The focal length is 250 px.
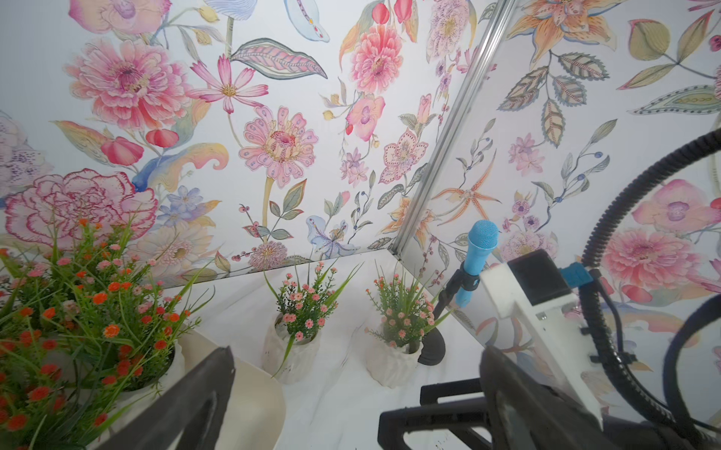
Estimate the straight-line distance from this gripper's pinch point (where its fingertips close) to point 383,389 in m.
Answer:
0.436

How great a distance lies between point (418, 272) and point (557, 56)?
63.3 centimetres

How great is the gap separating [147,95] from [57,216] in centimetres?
20.3

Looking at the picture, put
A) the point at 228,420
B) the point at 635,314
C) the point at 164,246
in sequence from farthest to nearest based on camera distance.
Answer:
the point at 635,314 > the point at 164,246 > the point at 228,420

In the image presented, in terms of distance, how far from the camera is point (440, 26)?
1.829 feet

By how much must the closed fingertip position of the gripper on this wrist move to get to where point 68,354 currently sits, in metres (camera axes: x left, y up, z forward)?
(0.257, -0.062, 0.129)

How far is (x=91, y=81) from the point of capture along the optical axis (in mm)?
308

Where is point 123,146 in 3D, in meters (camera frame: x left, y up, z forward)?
(0.327, 0.096, 0.353)

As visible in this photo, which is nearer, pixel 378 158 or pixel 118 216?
pixel 118 216

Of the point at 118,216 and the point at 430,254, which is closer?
the point at 118,216

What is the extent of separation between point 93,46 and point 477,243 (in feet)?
1.919

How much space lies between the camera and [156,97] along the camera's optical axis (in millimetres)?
349

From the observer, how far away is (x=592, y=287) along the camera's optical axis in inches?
6.13

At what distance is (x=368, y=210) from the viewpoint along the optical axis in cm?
72.5

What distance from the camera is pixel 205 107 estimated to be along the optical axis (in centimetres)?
38.5

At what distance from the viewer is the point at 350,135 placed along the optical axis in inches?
22.15

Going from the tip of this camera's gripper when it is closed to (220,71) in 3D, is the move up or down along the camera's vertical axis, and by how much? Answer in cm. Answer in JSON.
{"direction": "up", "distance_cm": 25.7}

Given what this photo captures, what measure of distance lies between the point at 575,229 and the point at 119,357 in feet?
2.504

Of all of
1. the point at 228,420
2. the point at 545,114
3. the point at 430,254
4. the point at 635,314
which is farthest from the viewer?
the point at 430,254

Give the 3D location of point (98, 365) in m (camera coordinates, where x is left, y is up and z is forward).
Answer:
(0.239, -0.126, 0.233)

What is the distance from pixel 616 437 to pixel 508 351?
0.616 meters

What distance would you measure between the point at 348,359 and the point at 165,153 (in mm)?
451

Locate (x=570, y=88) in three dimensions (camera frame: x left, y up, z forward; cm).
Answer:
(-45.1, 25.9, 53.3)

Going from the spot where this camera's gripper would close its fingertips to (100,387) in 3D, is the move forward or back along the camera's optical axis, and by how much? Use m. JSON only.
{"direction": "forward", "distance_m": 0.134}

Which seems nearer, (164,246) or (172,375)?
(172,375)

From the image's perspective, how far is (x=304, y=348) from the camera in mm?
384

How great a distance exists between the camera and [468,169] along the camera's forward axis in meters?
0.713
